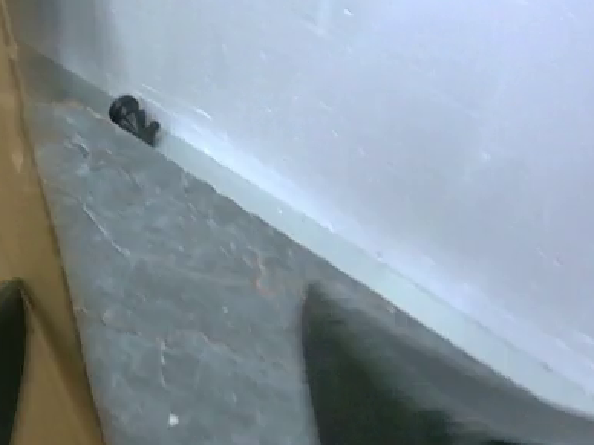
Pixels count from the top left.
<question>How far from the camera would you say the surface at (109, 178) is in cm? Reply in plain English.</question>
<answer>Somewhere near 41.1 cm.</answer>
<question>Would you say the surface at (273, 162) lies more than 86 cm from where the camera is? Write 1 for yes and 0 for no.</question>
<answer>0</answer>
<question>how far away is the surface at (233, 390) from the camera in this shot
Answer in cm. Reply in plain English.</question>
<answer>It's about 31.2 cm away.</answer>
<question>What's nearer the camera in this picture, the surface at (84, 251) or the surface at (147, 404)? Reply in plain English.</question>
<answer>The nearer one is the surface at (147, 404).</answer>
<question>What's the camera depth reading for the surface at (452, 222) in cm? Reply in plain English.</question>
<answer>I'd estimate 34.4 cm.</answer>
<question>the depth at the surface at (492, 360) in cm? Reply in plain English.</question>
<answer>Looks like 33.5 cm.</answer>
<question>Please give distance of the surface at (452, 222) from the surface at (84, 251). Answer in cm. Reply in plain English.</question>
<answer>Estimated: 19.7 cm.</answer>
